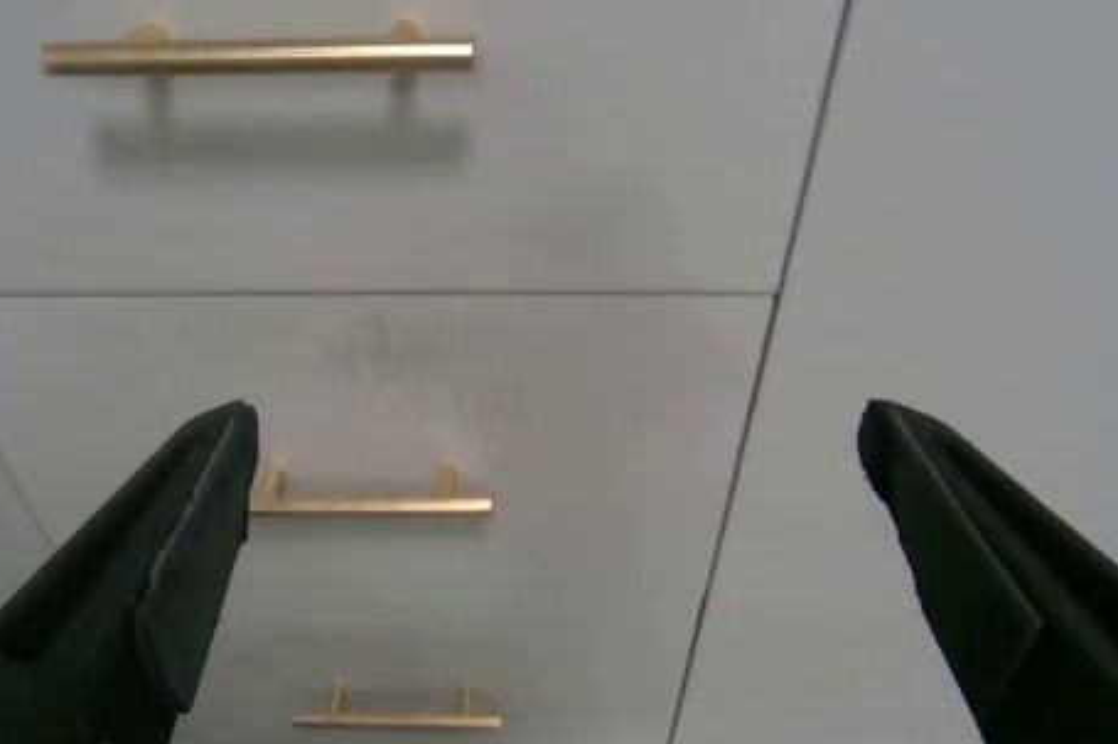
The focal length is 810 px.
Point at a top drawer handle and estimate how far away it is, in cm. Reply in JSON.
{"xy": [401, 52], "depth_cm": 25.5}
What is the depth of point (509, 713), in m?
0.647
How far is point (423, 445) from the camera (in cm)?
42.6
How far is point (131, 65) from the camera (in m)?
0.257
